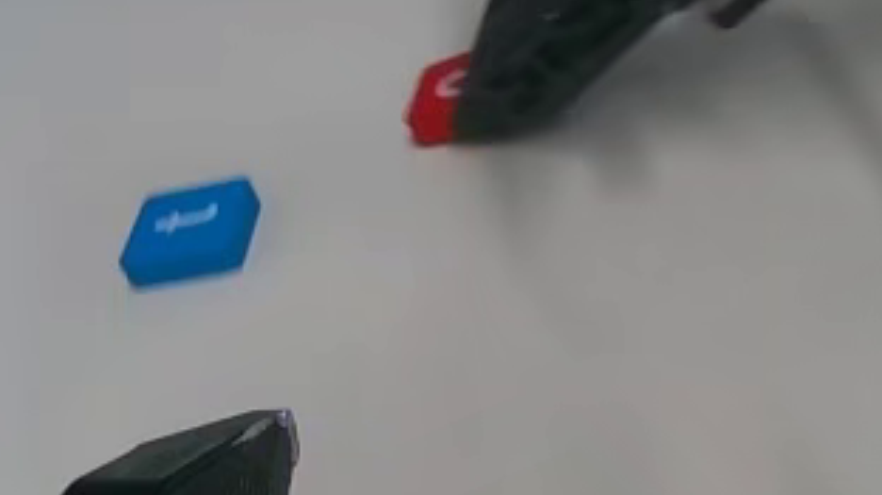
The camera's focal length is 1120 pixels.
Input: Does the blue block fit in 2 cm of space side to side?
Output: No
